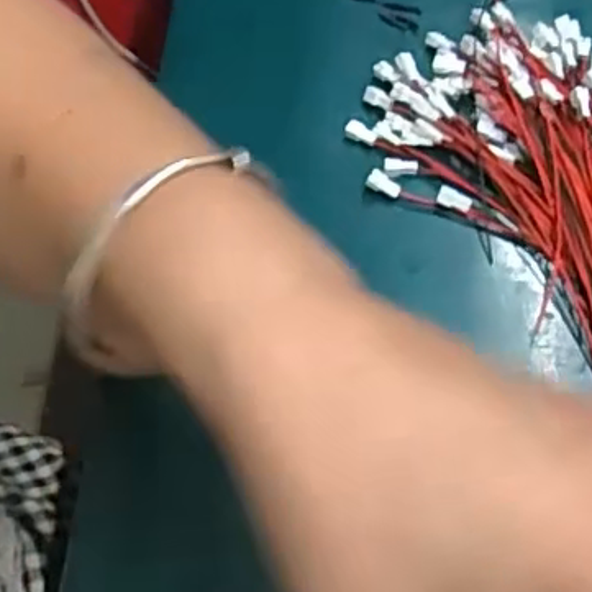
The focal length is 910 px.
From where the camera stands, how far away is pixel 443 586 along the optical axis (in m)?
0.170

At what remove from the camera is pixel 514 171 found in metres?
0.346

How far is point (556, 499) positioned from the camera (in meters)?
0.164

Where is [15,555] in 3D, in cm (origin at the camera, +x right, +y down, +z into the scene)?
(-10.5, 9.6, 36.6)

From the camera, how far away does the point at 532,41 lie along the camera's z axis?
1.235 feet

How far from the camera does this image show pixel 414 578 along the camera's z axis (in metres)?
0.170

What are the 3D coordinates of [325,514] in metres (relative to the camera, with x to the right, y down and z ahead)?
(0.006, 0.039, 0.173)

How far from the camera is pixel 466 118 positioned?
1.169ft

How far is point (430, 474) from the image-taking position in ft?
0.554

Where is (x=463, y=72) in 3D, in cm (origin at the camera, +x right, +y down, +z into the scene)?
(7.0, -9.3, 37.1)

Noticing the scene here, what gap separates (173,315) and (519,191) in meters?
0.190

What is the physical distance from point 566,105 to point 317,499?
0.234 meters

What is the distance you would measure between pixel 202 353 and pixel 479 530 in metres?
0.064

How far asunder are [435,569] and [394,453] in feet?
0.069

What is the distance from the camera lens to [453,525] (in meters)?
0.167

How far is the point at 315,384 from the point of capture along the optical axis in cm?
17.9

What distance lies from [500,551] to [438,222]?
197mm

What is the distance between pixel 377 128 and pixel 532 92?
6.4 cm
